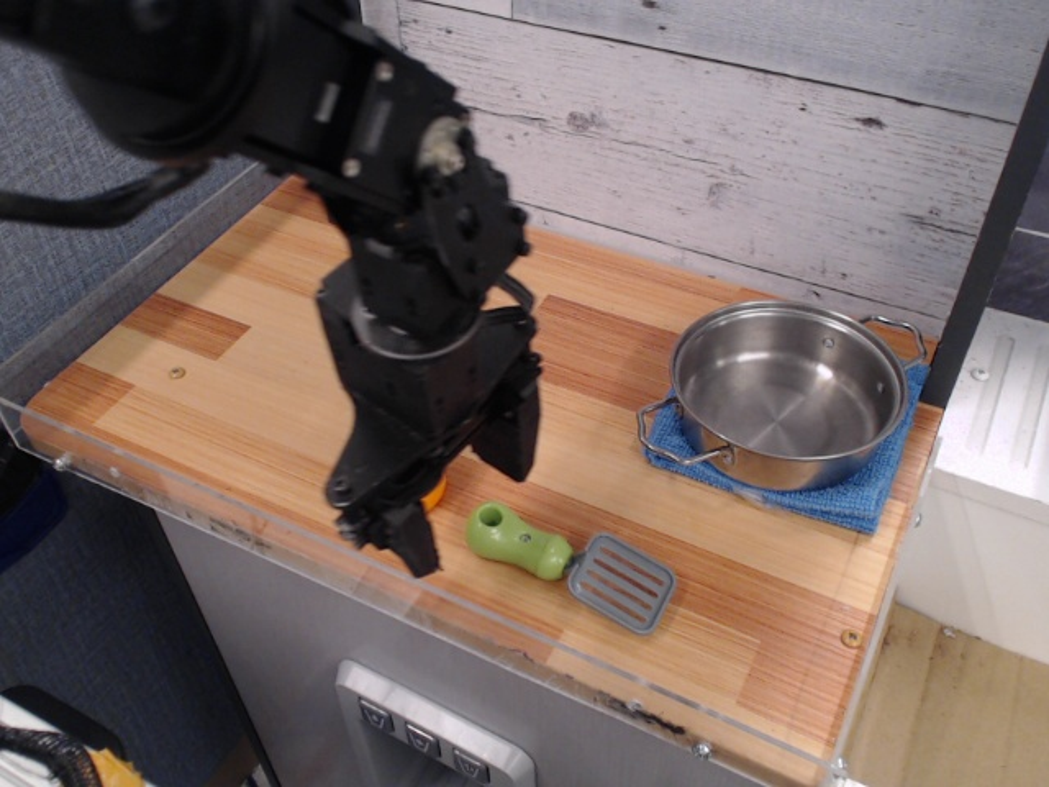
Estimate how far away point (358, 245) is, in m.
0.283
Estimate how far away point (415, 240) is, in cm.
27.7
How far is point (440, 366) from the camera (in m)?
0.313
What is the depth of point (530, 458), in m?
0.393
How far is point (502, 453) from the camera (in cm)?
39.6
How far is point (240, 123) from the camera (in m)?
0.179
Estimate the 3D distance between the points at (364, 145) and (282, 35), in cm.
4.6
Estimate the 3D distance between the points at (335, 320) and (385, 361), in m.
0.022
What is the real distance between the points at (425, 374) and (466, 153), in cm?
7.8
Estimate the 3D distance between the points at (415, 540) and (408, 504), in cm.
1.8
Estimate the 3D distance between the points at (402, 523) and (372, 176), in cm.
14.1
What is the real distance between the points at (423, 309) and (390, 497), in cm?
7.7
